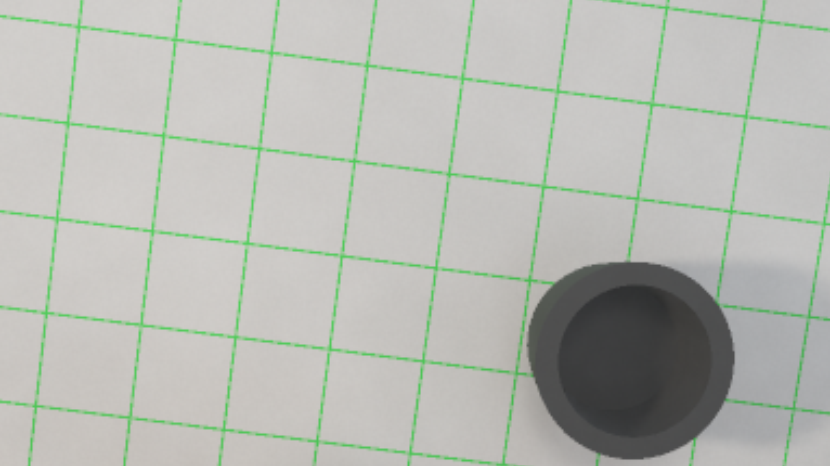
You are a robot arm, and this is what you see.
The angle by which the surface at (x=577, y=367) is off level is 0°.
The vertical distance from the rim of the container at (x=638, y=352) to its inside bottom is 1.3 centimetres.
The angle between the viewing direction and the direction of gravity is 7°.
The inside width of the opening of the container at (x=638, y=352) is 2.9 centimetres.
